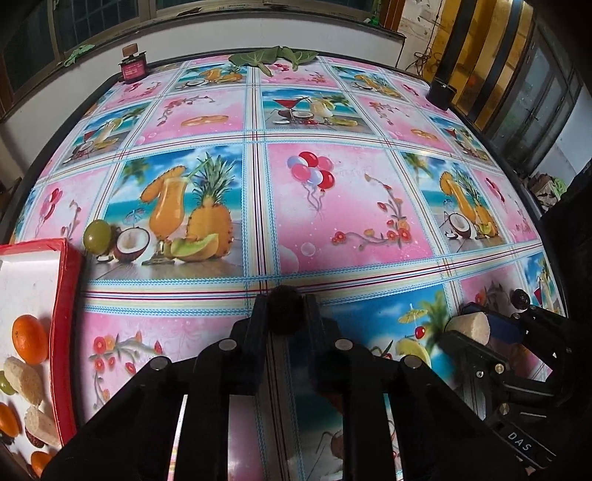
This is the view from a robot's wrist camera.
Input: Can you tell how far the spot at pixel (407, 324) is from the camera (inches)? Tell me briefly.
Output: Roughly 5.0 inches.
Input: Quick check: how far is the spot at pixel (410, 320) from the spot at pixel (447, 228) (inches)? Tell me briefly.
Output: Around 4.1 inches.
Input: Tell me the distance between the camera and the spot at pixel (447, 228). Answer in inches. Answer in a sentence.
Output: The depth is 6.8 inches.
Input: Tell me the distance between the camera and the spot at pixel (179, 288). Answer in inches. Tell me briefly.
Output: Roughly 5.1 inches.
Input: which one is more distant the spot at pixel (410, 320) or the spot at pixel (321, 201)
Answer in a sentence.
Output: The spot at pixel (321, 201) is more distant.
